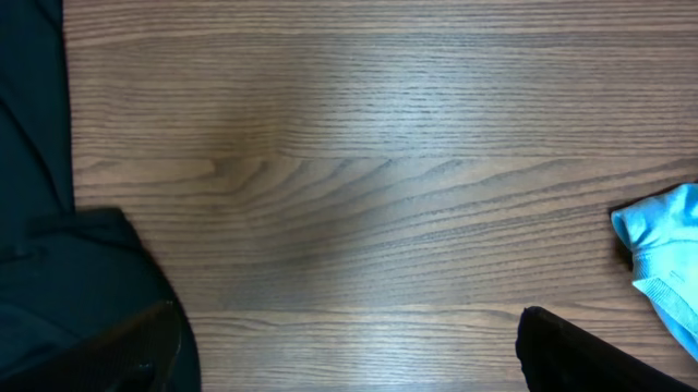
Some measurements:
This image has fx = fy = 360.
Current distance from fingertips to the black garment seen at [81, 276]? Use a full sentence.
The black garment seen at [81, 276] sits 26.4 cm from the gripper's fingertips.

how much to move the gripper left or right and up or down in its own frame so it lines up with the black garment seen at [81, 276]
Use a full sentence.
It's 20.2 cm left and 9.8 cm down in the gripper's frame.

